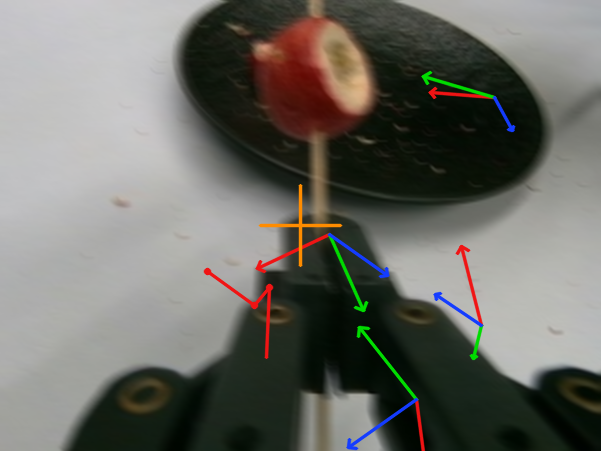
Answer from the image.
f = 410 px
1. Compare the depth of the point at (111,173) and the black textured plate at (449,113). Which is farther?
The black textured plate at (449,113).
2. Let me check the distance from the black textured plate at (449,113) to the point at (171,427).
23.7 centimetres.
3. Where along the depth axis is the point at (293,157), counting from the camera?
18.2 centimetres.
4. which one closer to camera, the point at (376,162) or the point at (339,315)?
The point at (339,315).
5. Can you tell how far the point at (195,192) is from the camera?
18.4 centimetres.
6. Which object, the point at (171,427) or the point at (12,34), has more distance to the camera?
The point at (12,34).
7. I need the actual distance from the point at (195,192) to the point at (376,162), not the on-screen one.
8.7 centimetres.
